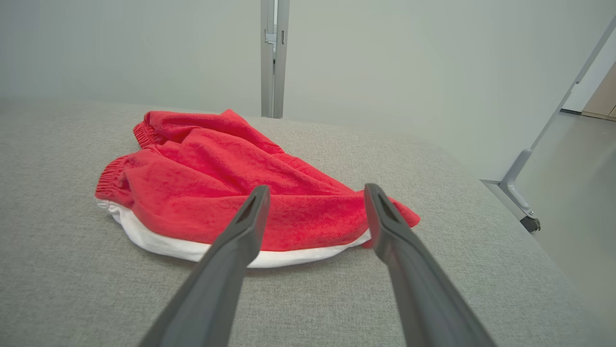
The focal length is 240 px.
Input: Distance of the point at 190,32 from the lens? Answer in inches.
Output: About 26.7 inches.
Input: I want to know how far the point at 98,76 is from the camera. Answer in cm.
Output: About 74.0 centimeters.
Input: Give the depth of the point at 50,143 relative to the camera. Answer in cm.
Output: About 31.4 centimeters.
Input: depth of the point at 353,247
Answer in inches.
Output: About 9.5 inches.
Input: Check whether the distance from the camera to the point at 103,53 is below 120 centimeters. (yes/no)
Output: Yes.
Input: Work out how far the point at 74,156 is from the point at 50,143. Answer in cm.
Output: About 6.3 centimeters.
